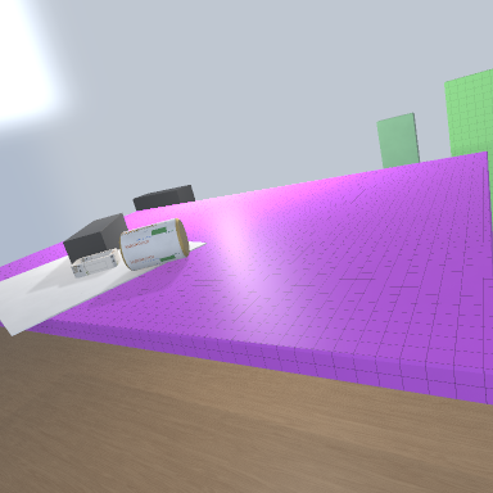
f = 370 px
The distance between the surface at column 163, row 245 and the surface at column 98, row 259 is 18.2 centimeters.
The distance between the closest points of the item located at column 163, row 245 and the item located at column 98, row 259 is 6.0 centimeters.
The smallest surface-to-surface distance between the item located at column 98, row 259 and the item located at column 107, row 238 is 1.7 centimeters.
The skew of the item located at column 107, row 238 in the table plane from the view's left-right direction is 82 degrees.
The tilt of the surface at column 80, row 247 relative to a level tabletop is 90 degrees.
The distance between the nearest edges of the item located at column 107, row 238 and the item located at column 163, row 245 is 12.9 centimeters.
